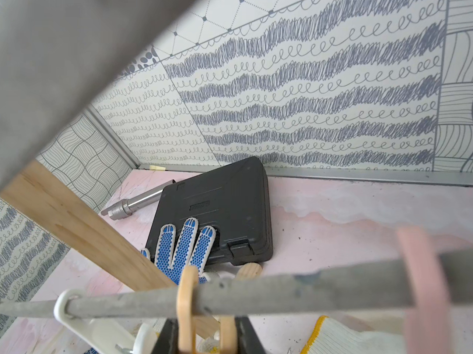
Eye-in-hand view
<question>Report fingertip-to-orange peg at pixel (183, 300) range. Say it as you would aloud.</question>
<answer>three centimetres</answer>
